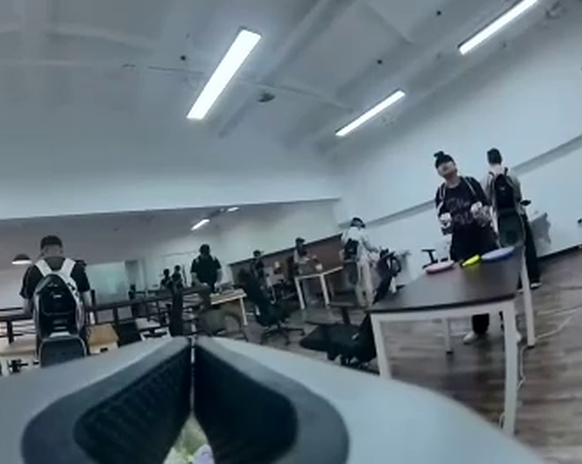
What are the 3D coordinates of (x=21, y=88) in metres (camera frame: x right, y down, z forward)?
(-3.071, -1.748, 1.766)

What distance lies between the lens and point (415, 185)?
4829 millimetres

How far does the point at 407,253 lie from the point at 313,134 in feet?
9.16

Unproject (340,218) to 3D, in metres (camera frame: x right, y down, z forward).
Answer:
(1.059, -0.276, 5.962)

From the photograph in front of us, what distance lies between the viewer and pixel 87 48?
5.993 feet

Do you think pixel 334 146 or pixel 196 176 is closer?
pixel 196 176

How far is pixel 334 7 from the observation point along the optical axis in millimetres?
2287

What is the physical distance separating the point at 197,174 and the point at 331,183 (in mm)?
3030

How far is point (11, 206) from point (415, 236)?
245.87 inches

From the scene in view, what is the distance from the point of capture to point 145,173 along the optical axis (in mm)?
3128

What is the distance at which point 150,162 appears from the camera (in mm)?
3214

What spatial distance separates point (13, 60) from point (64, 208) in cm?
183.2

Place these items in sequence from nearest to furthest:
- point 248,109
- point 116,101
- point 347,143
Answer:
1. point 116,101
2. point 248,109
3. point 347,143

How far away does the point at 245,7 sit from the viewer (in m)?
2.19

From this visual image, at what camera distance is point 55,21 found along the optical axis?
4.486ft

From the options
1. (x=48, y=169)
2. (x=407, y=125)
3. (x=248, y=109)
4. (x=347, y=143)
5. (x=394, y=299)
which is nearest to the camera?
(x=394, y=299)

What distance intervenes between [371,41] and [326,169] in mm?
2916

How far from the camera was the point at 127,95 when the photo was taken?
2.76 metres

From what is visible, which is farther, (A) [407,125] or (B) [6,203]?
(A) [407,125]

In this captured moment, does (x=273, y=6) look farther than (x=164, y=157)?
No

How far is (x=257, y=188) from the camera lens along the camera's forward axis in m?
4.39

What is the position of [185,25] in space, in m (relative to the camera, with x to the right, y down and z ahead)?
(-0.941, -2.179, 2.136)

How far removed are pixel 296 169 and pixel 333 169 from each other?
3.736 feet
